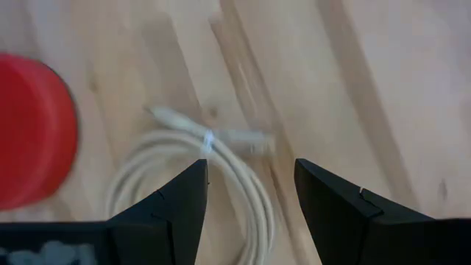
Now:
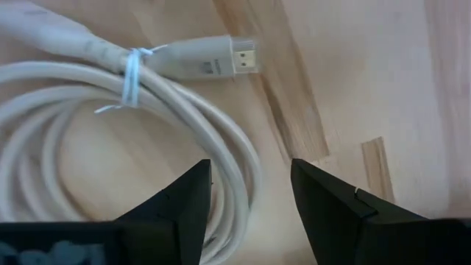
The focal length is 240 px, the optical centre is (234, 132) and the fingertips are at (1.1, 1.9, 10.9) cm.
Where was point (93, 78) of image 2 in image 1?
[188, 139]
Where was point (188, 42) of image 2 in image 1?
[238, 131]
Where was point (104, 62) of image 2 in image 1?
[195, 132]
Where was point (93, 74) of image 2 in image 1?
[189, 137]
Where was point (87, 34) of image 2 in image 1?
[189, 120]
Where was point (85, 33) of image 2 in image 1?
[189, 120]
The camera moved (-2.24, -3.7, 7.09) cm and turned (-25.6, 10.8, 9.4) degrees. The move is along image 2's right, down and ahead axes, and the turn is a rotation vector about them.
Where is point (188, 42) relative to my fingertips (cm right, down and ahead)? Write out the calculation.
Match in image 1: (238, 131)
Lens distortion: small, but there's too little parallax to triangulate reliably
Depth by eye ≈ 9.8 cm
Right of the camera = (x − centre x) × depth ÷ focal length = (188 − 234) × 9.8 ÷ 240 = -1.9 cm
Down from the camera = (y − centre y) × depth ÷ focal length = (42 − 132) × 9.8 ÷ 240 = -3.7 cm
From the fingertips = (right, down, depth) − fingertips = (-1.9, -3.7, 9.8) − (1.1, 1.9, 10.9) = (-3.0, -5.6, -1.1) cm
Is that point where the fingertips would close? no
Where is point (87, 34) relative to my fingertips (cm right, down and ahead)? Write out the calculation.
Match in image 1: (189, 120)
Lens distortion: small, but there's too little parallax to triangulate reliably
Depth by eye ≈ 9.5 cm
Right of the camera = (x − centre x) × depth ÷ focal length = (87 − 234) × 9.5 ÷ 240 = -5.8 cm
Down from the camera = (y − centre y) × depth ÷ focal length = (34 − 132) × 9.5 ÷ 240 = -3.9 cm
From the fingertips = (right, down, depth) − fingertips = (-5.8, -3.9, 9.5) − (1.1, 1.9, 10.9) = (-6.9, -5.8, -1.4) cm
Is that point where the fingertips would close? no
